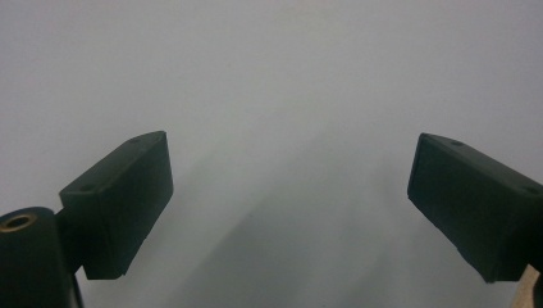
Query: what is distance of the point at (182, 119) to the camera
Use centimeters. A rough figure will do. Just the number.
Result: 16
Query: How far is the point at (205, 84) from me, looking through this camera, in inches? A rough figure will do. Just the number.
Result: 7
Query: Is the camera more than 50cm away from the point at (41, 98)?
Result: no
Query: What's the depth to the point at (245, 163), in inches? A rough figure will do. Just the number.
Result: 6
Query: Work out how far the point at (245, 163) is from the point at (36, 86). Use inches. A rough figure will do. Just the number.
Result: 7
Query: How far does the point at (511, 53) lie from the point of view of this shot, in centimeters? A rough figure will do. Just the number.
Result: 16
